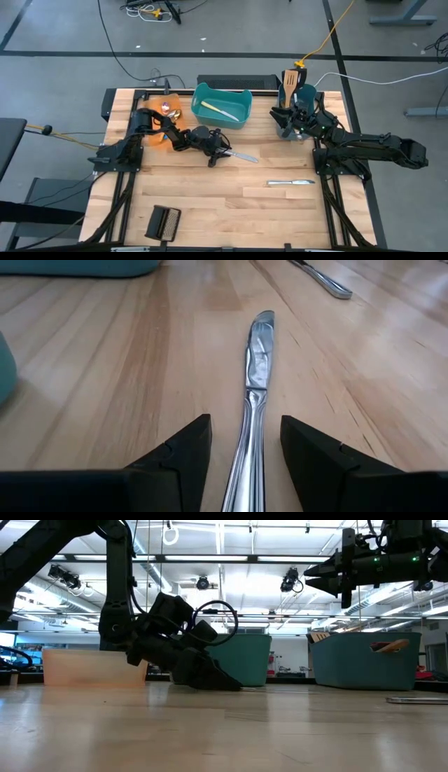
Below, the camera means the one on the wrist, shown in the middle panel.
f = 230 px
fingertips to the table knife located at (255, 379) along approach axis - 0.028 m
